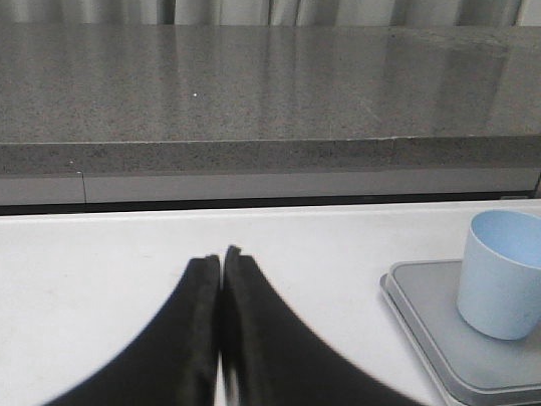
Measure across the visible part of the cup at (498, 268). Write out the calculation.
True span ≈ 10.2 cm
Opposite edges: (498, 209), (498, 339)
Span in the image = 339 − 209 = 130 px
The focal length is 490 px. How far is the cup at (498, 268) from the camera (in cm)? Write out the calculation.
Distance = focal length × true span / span in the image = 490 × 10.2 / 130 = 38.4 cm
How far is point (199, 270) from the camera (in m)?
0.115
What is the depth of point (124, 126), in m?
0.601
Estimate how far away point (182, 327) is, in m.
0.085
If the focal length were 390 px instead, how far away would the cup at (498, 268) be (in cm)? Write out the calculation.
Distance = focal length × true span / span in the image = 390 × 10.2 / 130 = 30.6 cm
